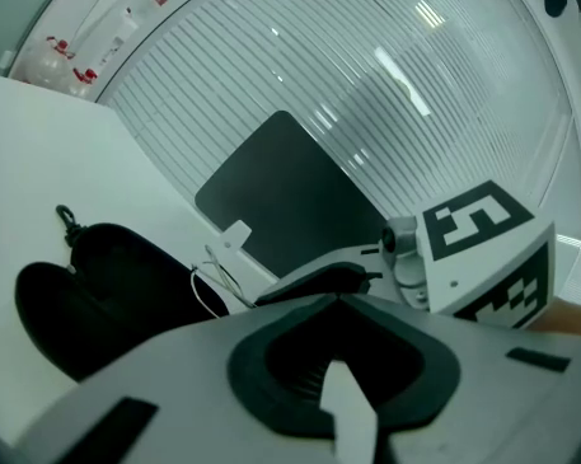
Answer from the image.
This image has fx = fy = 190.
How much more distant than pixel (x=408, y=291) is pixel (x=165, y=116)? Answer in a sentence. Seen from the camera, pixel (x=165, y=116) lies further off than pixel (x=408, y=291) by about 224mm.
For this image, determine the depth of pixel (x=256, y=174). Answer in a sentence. From the lens, pixel (x=256, y=174) is about 312mm away.
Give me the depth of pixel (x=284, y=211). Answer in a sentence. The range from the camera to pixel (x=284, y=211) is 332mm.
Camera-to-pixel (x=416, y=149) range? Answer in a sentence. The camera is separated from pixel (x=416, y=149) by 335mm.
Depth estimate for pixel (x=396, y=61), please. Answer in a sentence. Relative to the camera, pixel (x=396, y=61) sits at a depth of 273mm.
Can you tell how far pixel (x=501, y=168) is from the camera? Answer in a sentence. The range from the camera to pixel (x=501, y=168) is 333mm.
